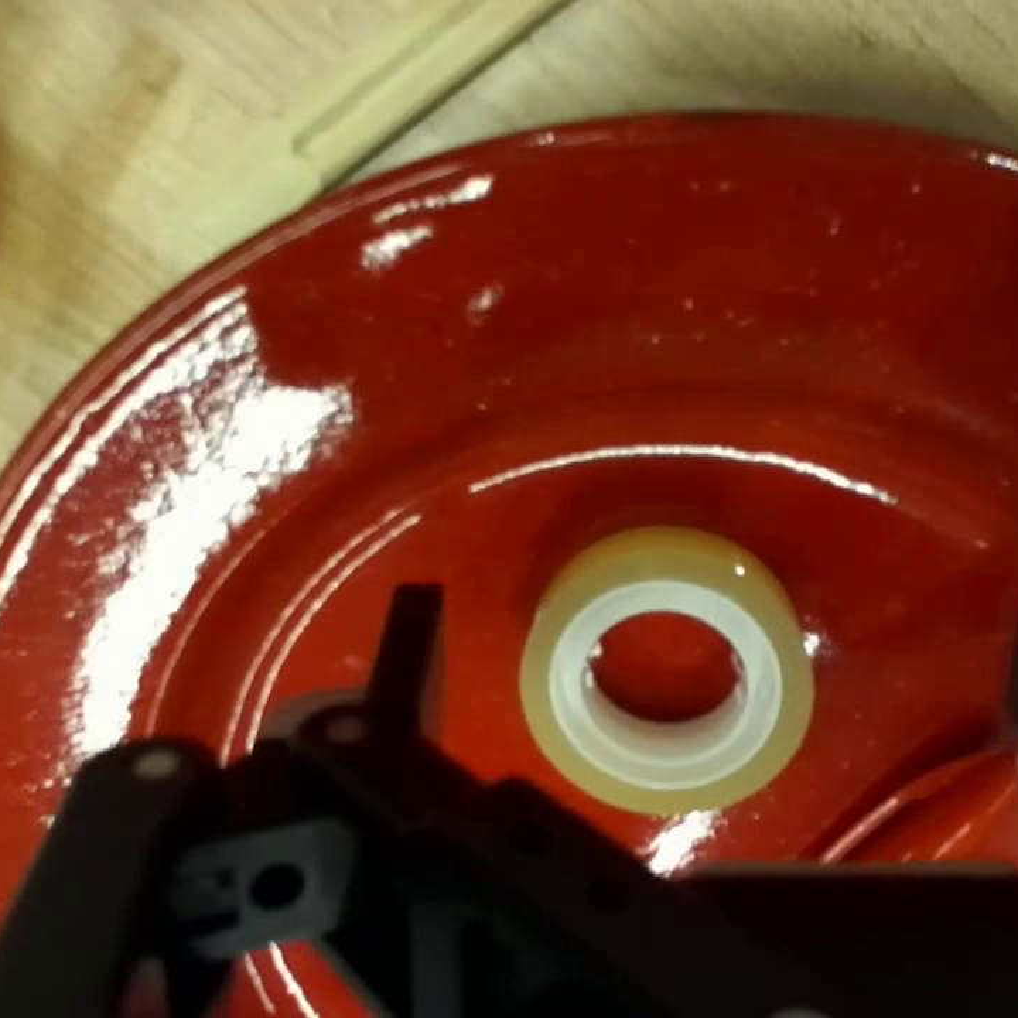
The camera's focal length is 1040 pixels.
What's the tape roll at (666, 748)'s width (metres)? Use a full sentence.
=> Measured across, the tape roll at (666, 748) comes to 0.05 m.
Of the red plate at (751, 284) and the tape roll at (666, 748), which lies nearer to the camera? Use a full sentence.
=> Between the red plate at (751, 284) and the tape roll at (666, 748), the lens is nearest to the red plate.
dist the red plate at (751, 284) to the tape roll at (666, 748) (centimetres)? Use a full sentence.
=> The straight-line distance between the red plate at (751, 284) and the tape roll at (666, 748) is 8 cm.
